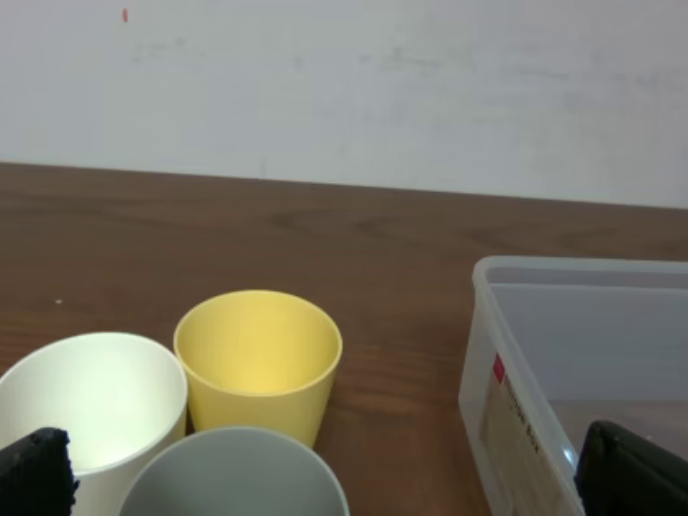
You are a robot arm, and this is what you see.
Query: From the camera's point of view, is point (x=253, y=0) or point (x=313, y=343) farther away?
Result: Point (x=253, y=0) is deeper.
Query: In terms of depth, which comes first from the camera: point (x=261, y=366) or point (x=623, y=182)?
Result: Point (x=261, y=366).
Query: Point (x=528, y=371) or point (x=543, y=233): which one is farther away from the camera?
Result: Point (x=543, y=233) is the more distant one.
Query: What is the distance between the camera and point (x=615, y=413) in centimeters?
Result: Maybe 34.7 cm.
